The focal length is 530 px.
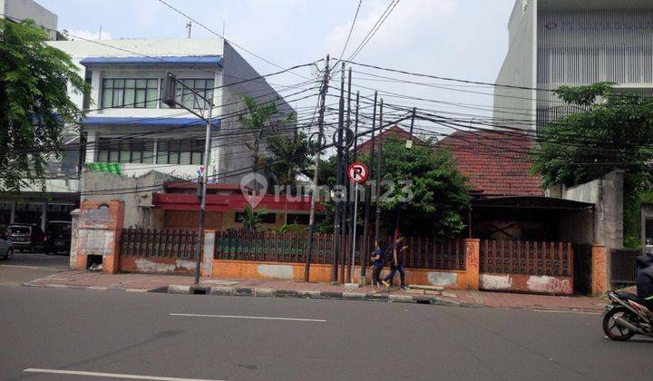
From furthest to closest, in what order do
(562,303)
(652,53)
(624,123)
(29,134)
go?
(652,53) → (29,134) → (624,123) → (562,303)

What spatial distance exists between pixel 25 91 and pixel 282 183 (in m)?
12.2

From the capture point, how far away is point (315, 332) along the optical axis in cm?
845

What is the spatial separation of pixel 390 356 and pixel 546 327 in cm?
464

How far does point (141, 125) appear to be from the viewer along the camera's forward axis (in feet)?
95.4

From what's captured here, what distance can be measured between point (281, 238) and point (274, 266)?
3.22 ft

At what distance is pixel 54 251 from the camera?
29547mm

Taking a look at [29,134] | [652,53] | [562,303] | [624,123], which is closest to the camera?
[562,303]

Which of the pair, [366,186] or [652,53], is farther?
[652,53]

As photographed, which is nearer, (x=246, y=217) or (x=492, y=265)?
(x=492, y=265)

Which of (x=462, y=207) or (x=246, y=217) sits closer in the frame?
(x=462, y=207)

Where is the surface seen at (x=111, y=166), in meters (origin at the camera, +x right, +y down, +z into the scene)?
(-11.54, -1.29, 28.31)

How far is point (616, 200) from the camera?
16172 millimetres

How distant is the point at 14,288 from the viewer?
1515 cm

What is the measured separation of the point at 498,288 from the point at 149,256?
1205 cm

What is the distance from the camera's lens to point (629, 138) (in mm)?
18188

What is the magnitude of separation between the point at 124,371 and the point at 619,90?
26.9m

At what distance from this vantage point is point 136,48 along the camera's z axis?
97.8ft

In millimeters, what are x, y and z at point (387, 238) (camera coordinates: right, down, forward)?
(2059, 1602, 17781)

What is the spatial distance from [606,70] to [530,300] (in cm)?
1751

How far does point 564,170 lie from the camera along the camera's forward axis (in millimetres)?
19625

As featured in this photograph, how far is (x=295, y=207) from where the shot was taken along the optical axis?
23.2 metres

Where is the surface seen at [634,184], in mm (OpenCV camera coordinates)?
(10156, -194, 17438)
